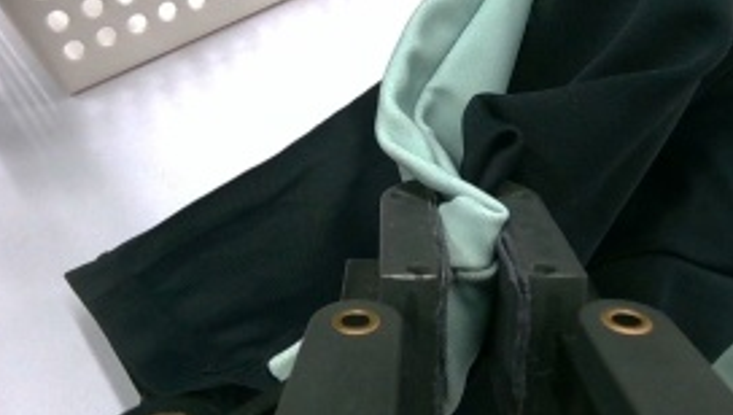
How far off is the surface at (332, 330) from whoever took this picture (cm)?
Answer:
7.0
What depth does the camera see the surface at (723, 14) at (cm)?
Answer:
9.6
What is the true 3D distance from the surface at (332, 330) to the surface at (610, 311) (cm)?
Answer:
3.4
